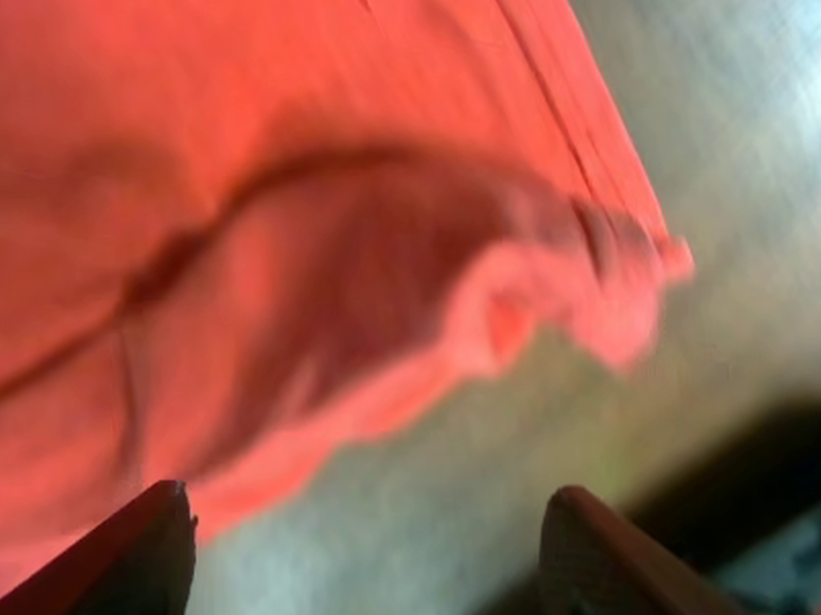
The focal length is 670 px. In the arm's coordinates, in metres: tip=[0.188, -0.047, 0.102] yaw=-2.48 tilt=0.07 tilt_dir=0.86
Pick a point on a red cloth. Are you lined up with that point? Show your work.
Red cloth: at (170, 164)
Where the gripper would land: (394, 231)
Error right in the picture: about -0.065 m
Error up in the picture: about 0.018 m
Picture right, in the arm's axes = (cos(yaw), sin(yaw)) = (cos(-2.48), sin(-2.48)) = (-0.789, -0.614)
Picture up, in the arm's axes = (-sin(yaw), cos(yaw)) = (0.614, -0.789)
Move = error right * picture right + error up * picture up = -0.065 * (-0.789, -0.614) + 0.018 * (0.614, -0.789) = (0.062, 0.026) m
Goal = tip + move = (0.188, -0.047) + (0.062, 0.026) = (0.250, -0.021) m
Distance to move = sqrt(0.062^2 + 0.026^2) = 0.067 m
Lined up (within 0.02 m)? 0.067 >= 0.02, so no
